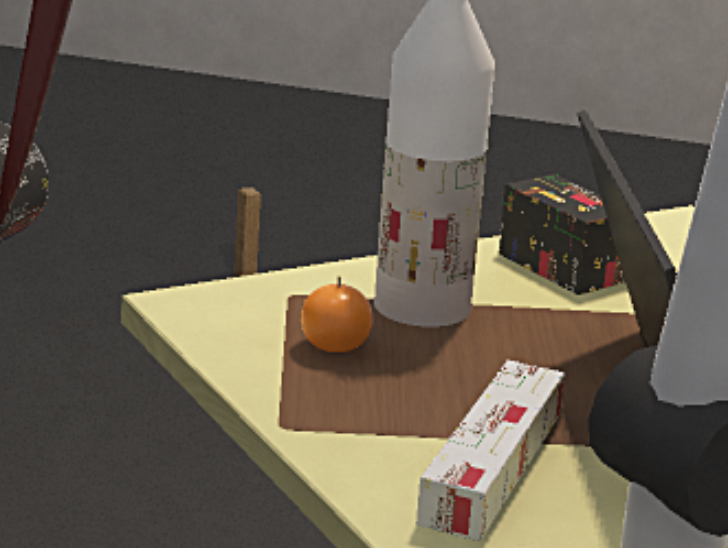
1. Estimate how far from the lens the surface at (396, 97) is. Roughly is fine.
around 150 centimeters
2. Pick the nearer of the surface at (632, 533) and the surface at (575, 392).
the surface at (632, 533)
3. Would you say the box @ (559, 234) sits under 110 centimeters away from the camera? True or false?
false
4. Where along the depth axis is the bottle @ (434, 161), counting from the camera? Roughly is fine.
around 150 centimeters
5. Is the surface at (438, 494) at a shallower depth than the surface at (232, 298)? True or false?
true
6. In this picture, how far from the camera is the surface at (597, 494)? Roughly is fine.
around 132 centimeters
7. Tell me how far into the scene the surface at (511, 485) sits, measured from the camera. Roughly is fine.
around 130 centimeters
8. Quick check: how far is the box @ (559, 234) from the surface at (232, 298)? Roughly is fine.
around 31 centimeters
